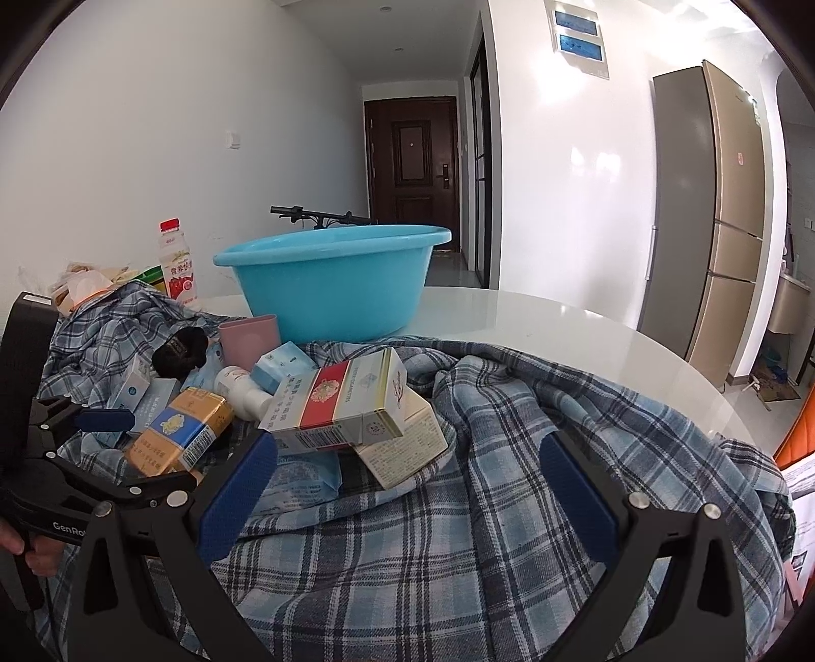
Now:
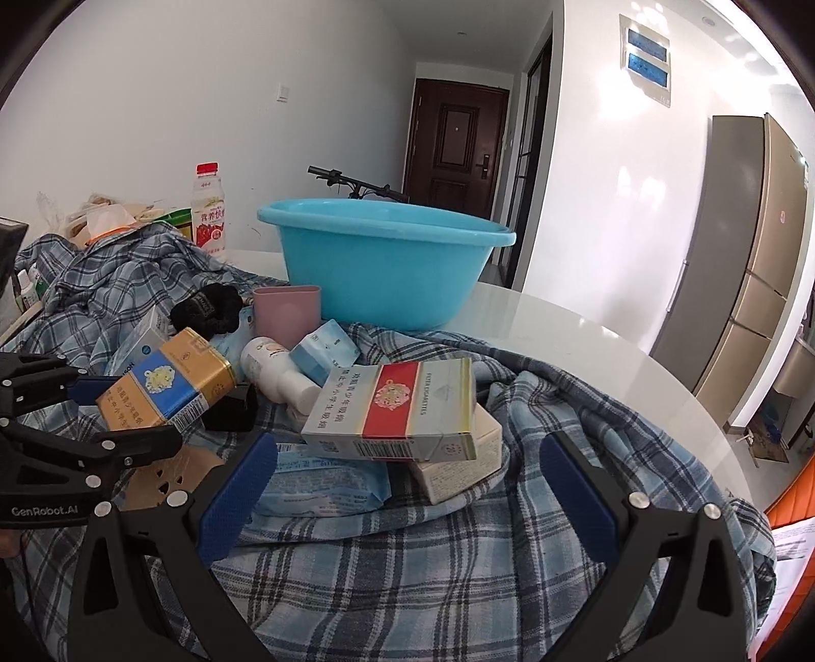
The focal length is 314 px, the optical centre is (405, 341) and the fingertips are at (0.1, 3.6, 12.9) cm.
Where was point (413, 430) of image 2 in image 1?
[339, 415]
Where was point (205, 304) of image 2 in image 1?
[178, 346]
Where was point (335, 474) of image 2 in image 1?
[290, 469]
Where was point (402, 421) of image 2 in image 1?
[330, 409]
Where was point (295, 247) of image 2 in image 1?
[252, 284]
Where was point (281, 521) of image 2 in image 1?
[252, 517]
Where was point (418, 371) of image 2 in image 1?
[348, 367]
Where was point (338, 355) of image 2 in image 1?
[294, 371]
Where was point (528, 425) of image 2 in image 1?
[474, 404]
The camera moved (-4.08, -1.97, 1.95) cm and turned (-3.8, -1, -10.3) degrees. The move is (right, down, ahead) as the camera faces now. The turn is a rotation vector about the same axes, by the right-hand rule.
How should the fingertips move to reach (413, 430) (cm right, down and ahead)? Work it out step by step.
Same point in image 1: (339, 415)
Lens distortion: small
Without the rotation = (339, 415) rotated by (3.8, 1, 10.3) degrees = (335, 381)
Disparity in x = 335 - 413 = -78 px
Pixels from centre = 335 - 405 = -70 px
Depth = (focal length * move right - pixels from centre * move ahead) / disparity = (314 * (-4.08) - (-70) * 1.95) / (-78) = (-1281.12 - (-136.5)) / (-78) = -1144.62 / (-78) = 14.7 cm
Right of the camera = (x - centre x) * depth / focal length = (413 - 405) * 14.7 / 314 = 0.4 cm
Down from the camera = (y - centre y) * depth / focal length = (430 - 341) * 14.7 / 314 = 4.2 cm
Offset = (right, down, depth) - fingertips = (0.4, 4.2, 14.7) - (0.1, 3.6, 12.9) = (0.3, 0.6, 1.8) cm
Would the fingertips close on that exact spot? maybe
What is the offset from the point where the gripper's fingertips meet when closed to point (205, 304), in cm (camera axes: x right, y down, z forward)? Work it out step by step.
Same point in image 1: (178, 346)
Lens distortion: too large to triangulate
Estimated depth ~ 25.0 cm
Right of the camera ~ -18.8 cm
Down from the camera ~ -3.5 cm
Offset = (right, down, depth) - fingertips = (-18.8, -3.5, 25.0) - (0.1, 3.6, 12.9) = (-18.9, -7.1, 12.1) cm
Would the fingertips close on that exact spot? no
